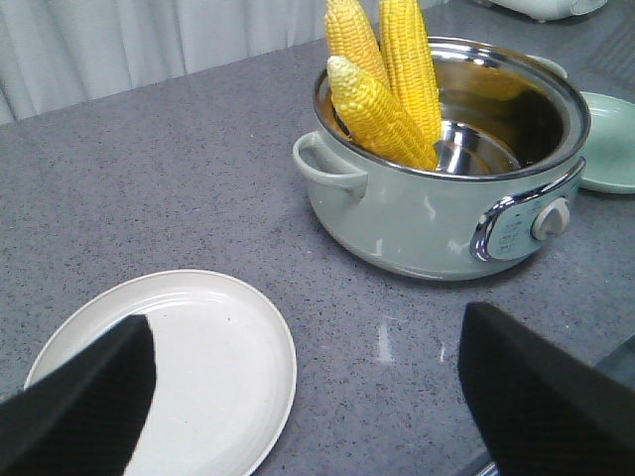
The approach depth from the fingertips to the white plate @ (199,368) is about 0.216m.
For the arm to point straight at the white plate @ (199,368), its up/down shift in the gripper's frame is 0.183m down.
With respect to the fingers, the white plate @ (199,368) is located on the left.
